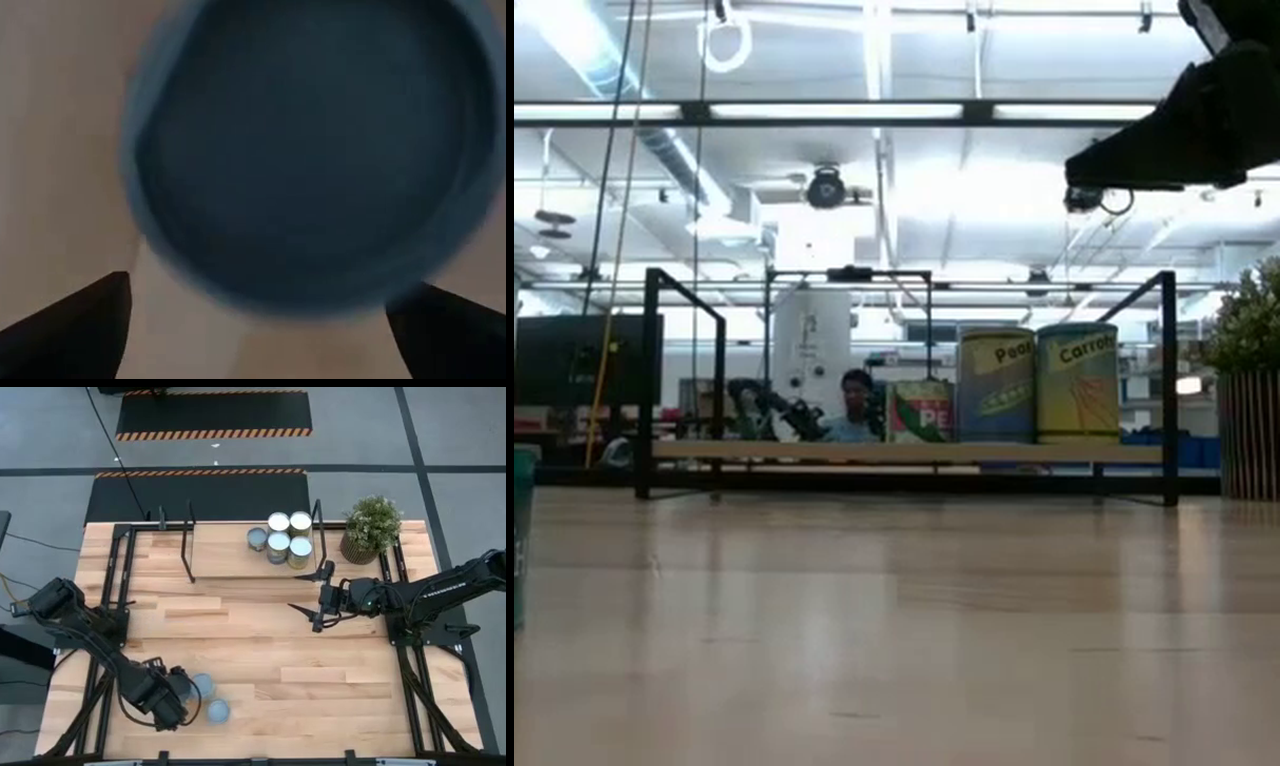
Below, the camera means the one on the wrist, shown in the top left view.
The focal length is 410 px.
**Question:** how much do i slide the jaws over and up or down so they're lined up on the upright can @ (319,143)
Tell me briefly.
**Answer:** Slide 0.007 m to the right and 0.043 m up.

